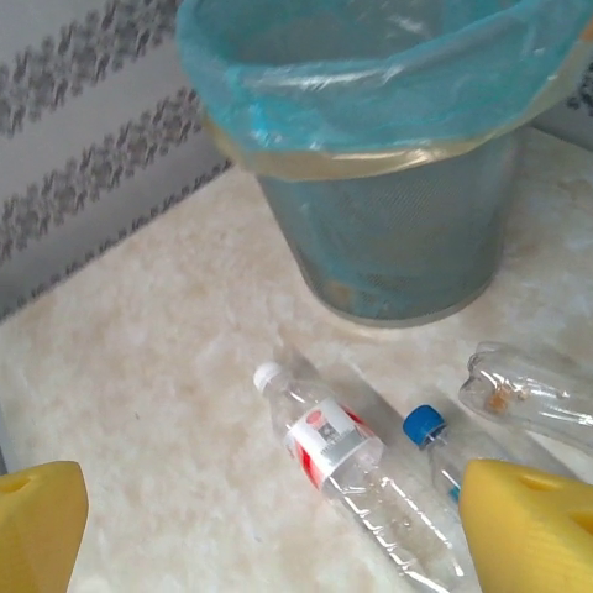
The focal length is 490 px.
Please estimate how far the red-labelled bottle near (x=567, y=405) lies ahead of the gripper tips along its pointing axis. Estimated 8.2 inches.
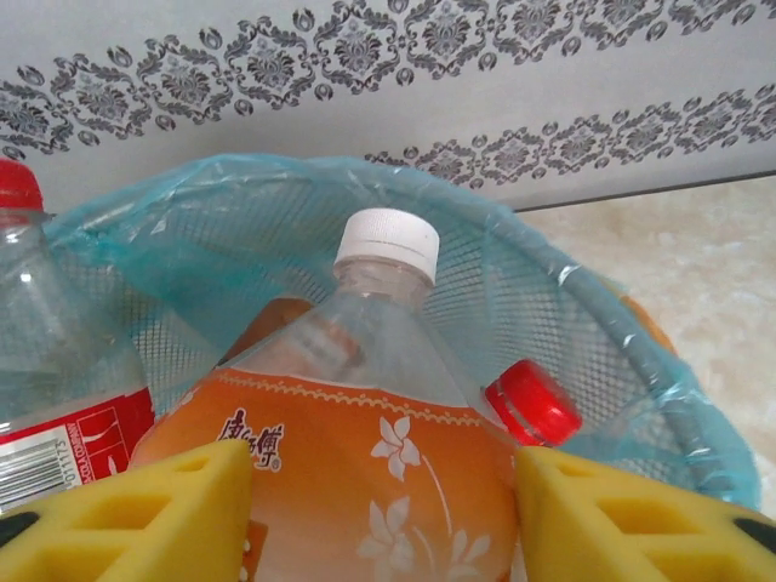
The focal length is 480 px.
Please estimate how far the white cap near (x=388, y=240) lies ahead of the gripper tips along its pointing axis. Estimated 1.9 inches.
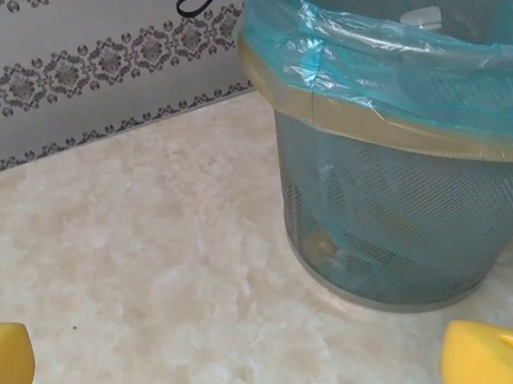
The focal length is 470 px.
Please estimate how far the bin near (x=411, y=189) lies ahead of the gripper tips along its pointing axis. Estimated 7.7 inches.
